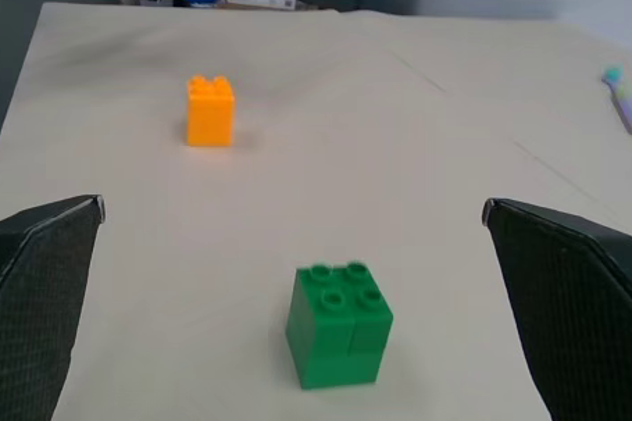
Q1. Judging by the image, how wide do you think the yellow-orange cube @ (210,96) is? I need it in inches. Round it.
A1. Best guess: 1 in.

